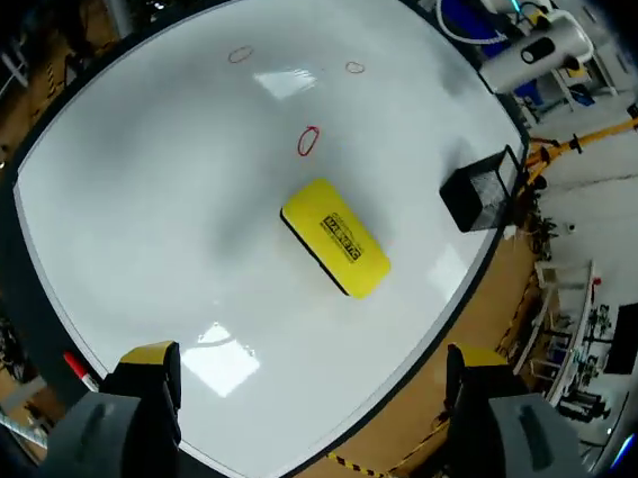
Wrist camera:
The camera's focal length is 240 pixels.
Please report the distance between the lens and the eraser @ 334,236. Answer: 0.204 meters.
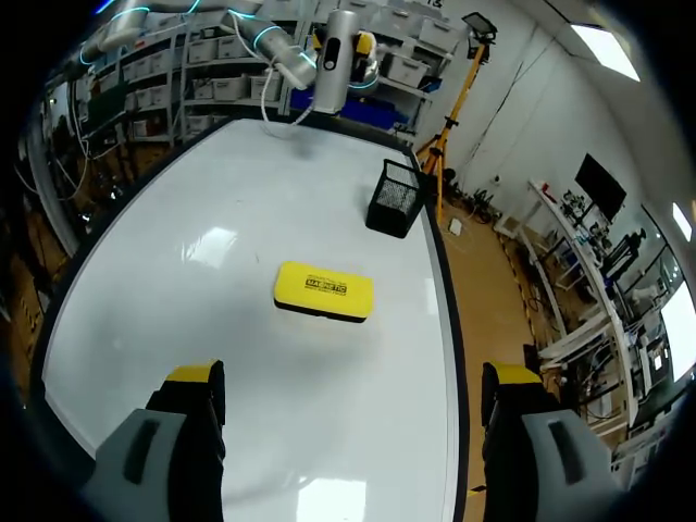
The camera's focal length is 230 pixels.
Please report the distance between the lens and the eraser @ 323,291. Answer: 0.254 meters.
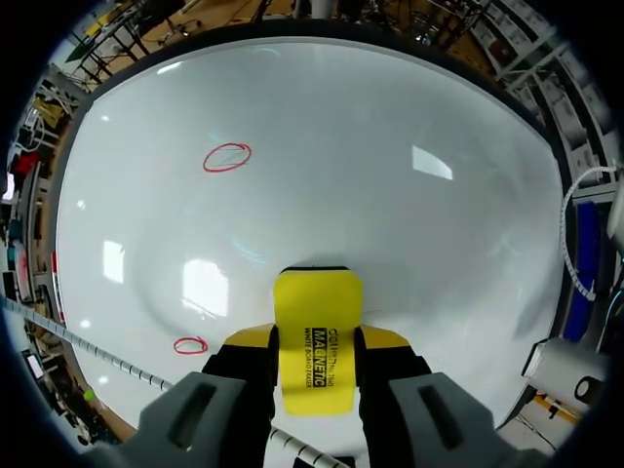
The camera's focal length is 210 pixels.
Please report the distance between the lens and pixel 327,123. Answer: 0.137 meters.
